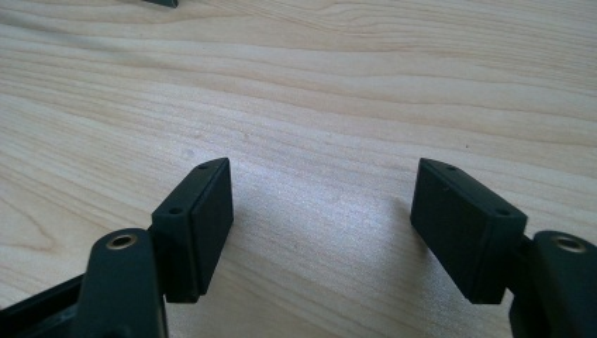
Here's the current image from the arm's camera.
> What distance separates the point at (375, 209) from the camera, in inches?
4.3 inches
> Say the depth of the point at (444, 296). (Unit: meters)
0.095 meters
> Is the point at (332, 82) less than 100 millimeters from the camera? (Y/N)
N
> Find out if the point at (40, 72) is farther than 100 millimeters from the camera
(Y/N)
Y
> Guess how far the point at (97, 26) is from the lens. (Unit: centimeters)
15.6 centimeters
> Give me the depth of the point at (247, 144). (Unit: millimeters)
122 millimeters
